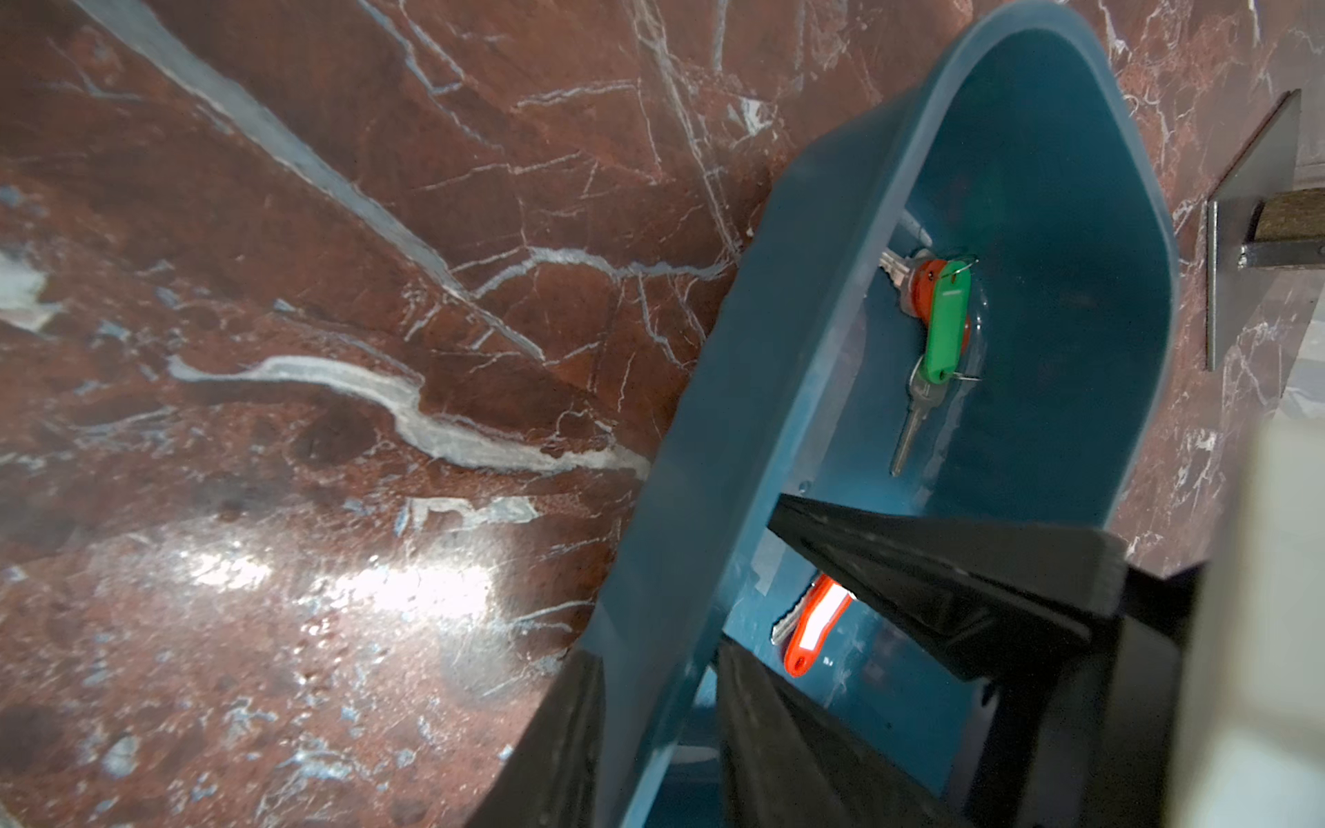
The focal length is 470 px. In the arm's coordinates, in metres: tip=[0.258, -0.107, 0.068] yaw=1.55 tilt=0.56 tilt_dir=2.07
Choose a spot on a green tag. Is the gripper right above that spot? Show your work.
Green tag: pixel (954, 280)
Spot straight below the gripper: (660, 674)
Gap right in the image ≈ 0.164 m
Gap up in the image ≈ 0.078 m
Image right, in the arm's axes = (cos(yaw), sin(yaw)) = (cos(1.55), sin(1.55)) = (0.021, 1.000)
Image up, in the arm's axes = (-sin(yaw), cos(yaw)) = (-1.000, 0.021)
Move = gap right × image right + gap up × image up = 0.164 × (0.021, 1.000) + 0.078 × (-1.000, 0.021) = (-0.075, 0.166) m
Target = tip + move = (0.258, -0.107) + (-0.075, 0.166) = (0.183, 0.059) m
Distance to move = √((-0.075)² + 0.166²) = 0.182 m
Lined up (within 0.02 m)? 0.182 ≥ 0.02, so no
